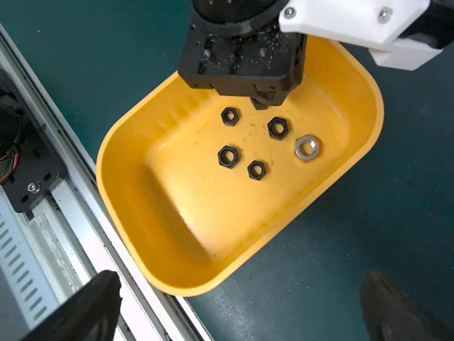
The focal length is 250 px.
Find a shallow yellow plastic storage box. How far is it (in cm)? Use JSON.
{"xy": [194, 216], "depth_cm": 27.3}
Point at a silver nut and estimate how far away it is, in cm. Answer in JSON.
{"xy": [309, 141], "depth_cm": 26.8}
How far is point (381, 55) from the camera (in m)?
0.146
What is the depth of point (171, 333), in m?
0.248
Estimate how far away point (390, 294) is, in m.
0.080
